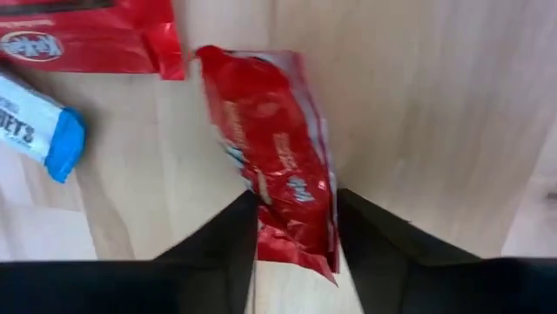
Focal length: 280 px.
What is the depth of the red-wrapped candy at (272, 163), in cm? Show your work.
True size ~ 2.6 cm
Opposite edges: (242, 174), (327, 145)
Size in pixels = sqrt((327 - 242)**2 + (174 - 145)**2) = 90 px
Depth = focal length * true size / size in pixels = 280 * 2.6 / 90 = 8.1 cm
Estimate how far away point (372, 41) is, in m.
0.070
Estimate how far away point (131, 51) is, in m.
0.078
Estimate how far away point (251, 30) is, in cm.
7.4
